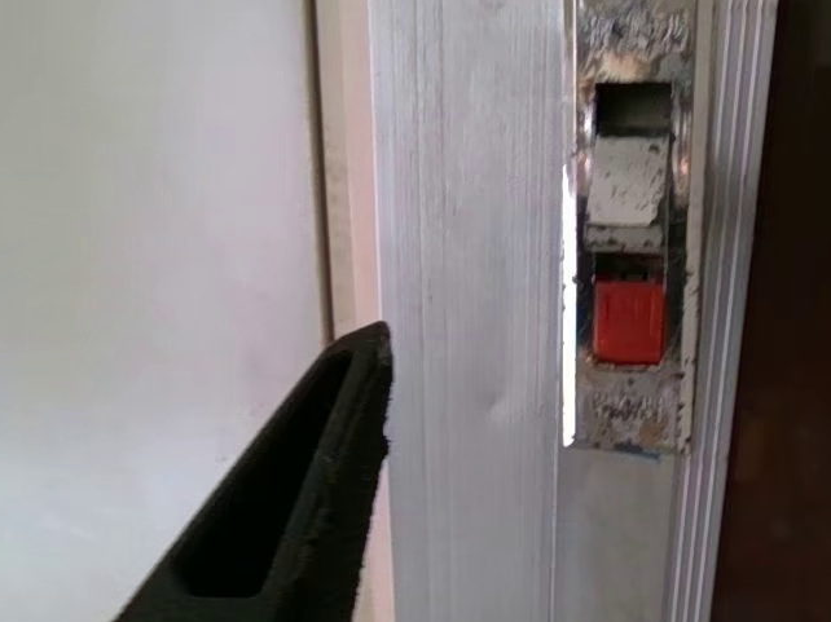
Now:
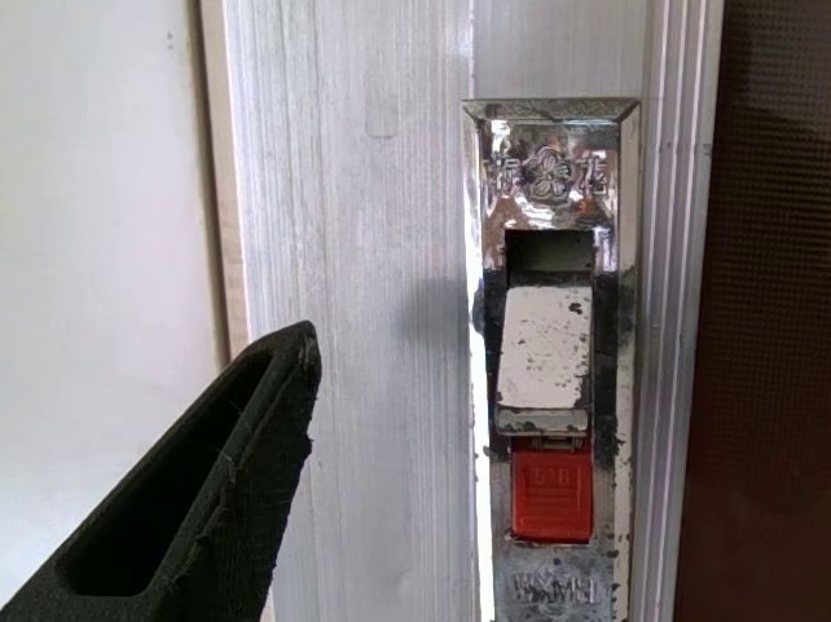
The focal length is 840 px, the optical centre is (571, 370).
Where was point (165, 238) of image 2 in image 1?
[275, 160]
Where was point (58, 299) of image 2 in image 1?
[179, 215]
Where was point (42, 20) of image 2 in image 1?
out of view
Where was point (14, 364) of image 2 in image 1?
[139, 274]
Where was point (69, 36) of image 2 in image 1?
out of view
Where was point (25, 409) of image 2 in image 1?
[147, 316]
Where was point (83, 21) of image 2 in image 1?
out of view
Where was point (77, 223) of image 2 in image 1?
[197, 145]
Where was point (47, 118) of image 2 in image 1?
[174, 47]
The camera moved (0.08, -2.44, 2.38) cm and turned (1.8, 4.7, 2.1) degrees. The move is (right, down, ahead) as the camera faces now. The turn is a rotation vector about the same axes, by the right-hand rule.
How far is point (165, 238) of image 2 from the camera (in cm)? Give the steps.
In image 1: (275, 160)
Lens distortion: small
Without the rotation = (275, 160) rotated by (-1.8, -4.7, -2.1) degrees = (190, 194)
Shift in y = 194 - 238 = -44 px
Pixels from centre = 194 - 370 = -176 px
Depth = (focal length · move down - pixels from centre · move ahead) / shift = (840 · (-2.44) - (-176) · 2.38) / (-44) = (-2049.6 - (-418.88)) / (-44) = -1630.72 / (-44) = 37.1 cm
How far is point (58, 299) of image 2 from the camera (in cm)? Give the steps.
In image 1: (179, 215)
Lens distortion: small
Without the rotation = (179, 215) rotated by (-1.8, -4.7, -2.1) degrees = (89, 252)
Shift in y = 252 - 299 = -47 px
Pixels from centre = 252 - 370 = -118 px
Depth = (focal length · move down - pixels from centre · move ahead) / shift = (840 · (-2.44) - (-118) · 2.38) / (-47) = (-2049.6 - (-280.84)) / (-47) = -1768.76 / (-47) = 37.6 cm
